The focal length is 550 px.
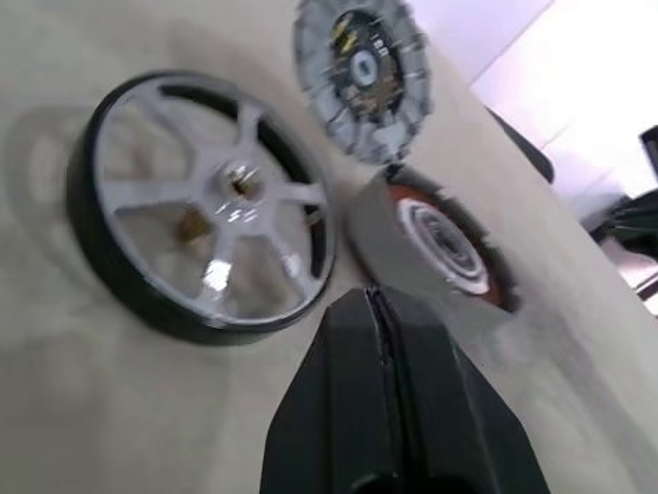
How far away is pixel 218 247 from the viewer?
0.462 feet

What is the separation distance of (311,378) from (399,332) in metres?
0.01

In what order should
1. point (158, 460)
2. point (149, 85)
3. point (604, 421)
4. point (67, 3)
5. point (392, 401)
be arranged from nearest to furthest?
point (392, 401) < point (158, 460) < point (149, 85) < point (67, 3) < point (604, 421)

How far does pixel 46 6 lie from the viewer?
0.19 m

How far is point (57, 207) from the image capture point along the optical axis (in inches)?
5.33

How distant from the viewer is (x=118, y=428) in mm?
108

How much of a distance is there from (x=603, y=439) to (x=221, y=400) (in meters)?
0.25

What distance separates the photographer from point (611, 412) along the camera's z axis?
1.078 ft

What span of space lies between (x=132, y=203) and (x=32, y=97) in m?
0.05

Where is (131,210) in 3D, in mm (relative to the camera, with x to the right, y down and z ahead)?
(-49, -9, 136)

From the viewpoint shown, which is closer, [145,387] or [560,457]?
[145,387]

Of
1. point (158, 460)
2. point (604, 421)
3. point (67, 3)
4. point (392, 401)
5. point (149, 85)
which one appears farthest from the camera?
point (604, 421)

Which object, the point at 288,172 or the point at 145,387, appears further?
the point at 288,172

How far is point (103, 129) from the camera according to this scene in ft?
0.44

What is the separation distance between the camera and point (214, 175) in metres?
0.15

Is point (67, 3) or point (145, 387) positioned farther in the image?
point (67, 3)

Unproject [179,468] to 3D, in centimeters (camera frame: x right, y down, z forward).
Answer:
(-3.0, 4.5, 11.1)

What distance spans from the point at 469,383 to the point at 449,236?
0.18 meters

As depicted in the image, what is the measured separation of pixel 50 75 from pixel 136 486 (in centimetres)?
12.4

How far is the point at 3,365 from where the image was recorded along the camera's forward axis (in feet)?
0.34

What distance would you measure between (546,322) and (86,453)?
32.2 centimetres

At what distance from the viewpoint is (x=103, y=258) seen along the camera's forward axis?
12.8 centimetres

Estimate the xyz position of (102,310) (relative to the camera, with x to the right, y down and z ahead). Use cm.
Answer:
(-5.2, 1.4, 12.5)
